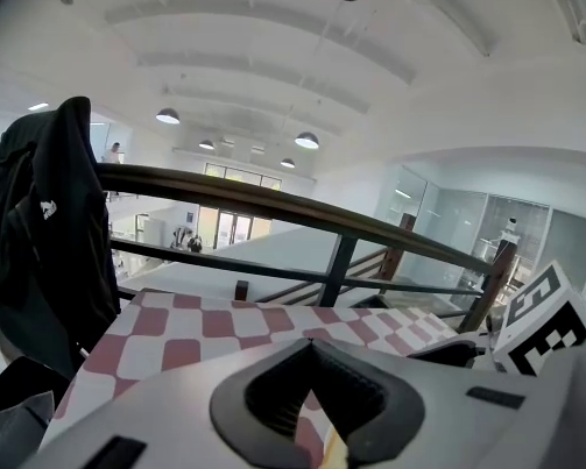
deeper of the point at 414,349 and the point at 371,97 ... the point at 371,97
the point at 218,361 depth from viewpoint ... 0.07 m
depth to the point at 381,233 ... 0.54 m
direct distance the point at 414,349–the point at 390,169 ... 3.54 m
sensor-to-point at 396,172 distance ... 3.09 m
